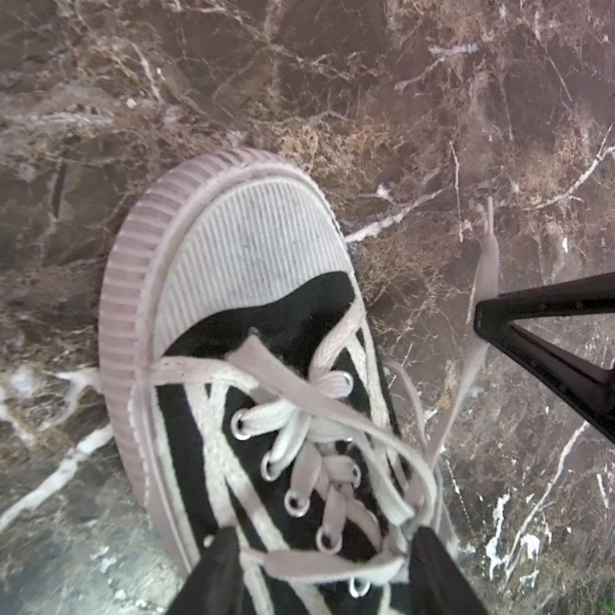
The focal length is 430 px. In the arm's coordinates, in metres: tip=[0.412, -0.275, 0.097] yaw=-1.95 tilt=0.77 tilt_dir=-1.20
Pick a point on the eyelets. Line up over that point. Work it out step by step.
Eyelets: at (296, 502)
Spot straight below the gripper: (234, 490)
Error right in the picture ≈ 0.021 m
Error up in the picture ≈ -0.008 m
Picture right, in the arm's axes = (cos(yaw), sin(yaw)) = (cos(-1.95), sin(-1.95)) = (-0.370, -0.929)
Picture up, in the arm's axes = (-sin(yaw), cos(yaw)) = (0.929, -0.370)
Move = error right * picture right + error up * picture up = 0.021 * (-0.370, -0.929) + (-0.008) * (0.929, -0.370) = (-0.015, -0.017) m
New position = tip + move = (0.412, -0.275) + (-0.015, -0.017) = (0.397, -0.292) m
Distance to move = sqrt((-0.015)^2 + (-0.017)^2) = 0.023 m
Already lined up (within 0.02 m)? 0.023 >= 0.02, so no
